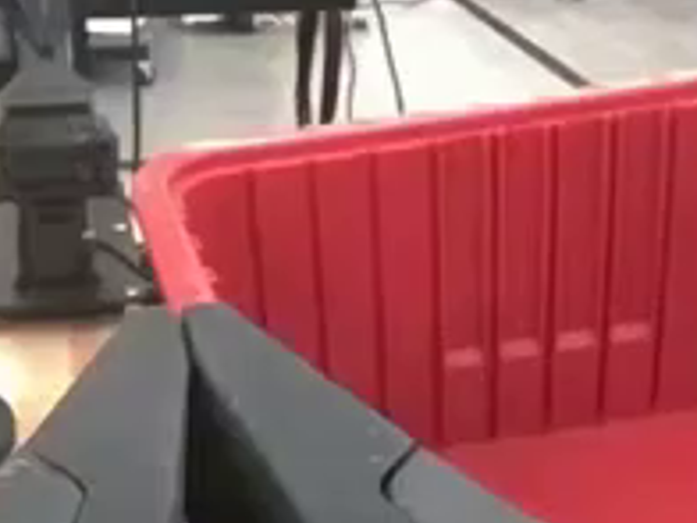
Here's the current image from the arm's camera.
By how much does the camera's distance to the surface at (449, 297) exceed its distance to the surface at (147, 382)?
roughly 57.2 centimetres
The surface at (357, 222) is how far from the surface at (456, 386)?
roughly 12.2 centimetres
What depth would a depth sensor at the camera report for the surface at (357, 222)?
roughly 61.9 centimetres
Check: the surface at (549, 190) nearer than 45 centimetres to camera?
no
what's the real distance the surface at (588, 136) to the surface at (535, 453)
roughly 18.4 centimetres
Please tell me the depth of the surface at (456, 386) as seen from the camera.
roughly 68.4 centimetres
